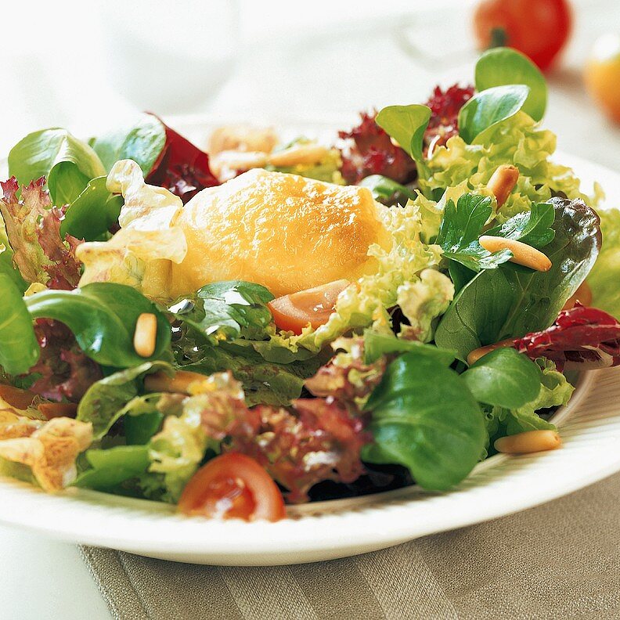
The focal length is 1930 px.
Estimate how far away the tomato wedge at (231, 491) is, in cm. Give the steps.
Edge pixels: (178, 502), (285, 508)
Physical size ≈ 2.3 cm
Size in the image = sqrt((285 - 178)^2 + (508 - 502)^2) = 107 px
Distance = focal length * physical size / size in the image = 1930 * 2.3 / 107 = 41.5 cm
